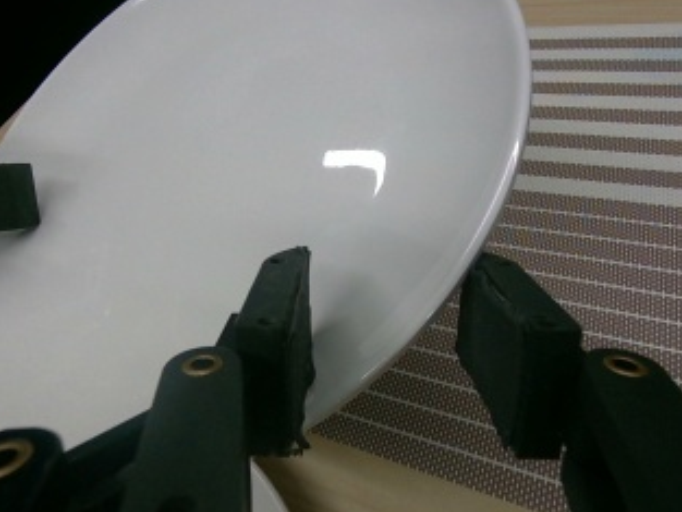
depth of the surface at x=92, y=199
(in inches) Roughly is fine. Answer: Roughly 7 in.
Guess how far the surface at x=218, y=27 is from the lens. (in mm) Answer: Roughly 188 mm from the viewpoint.
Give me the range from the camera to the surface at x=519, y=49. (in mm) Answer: The depth is 99 mm.
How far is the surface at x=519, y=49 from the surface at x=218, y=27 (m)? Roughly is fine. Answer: They're about 0.13 m apart.
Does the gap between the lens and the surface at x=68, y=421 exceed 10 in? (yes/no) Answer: no
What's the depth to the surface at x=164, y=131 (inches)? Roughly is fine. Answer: Estimated at 7 in.
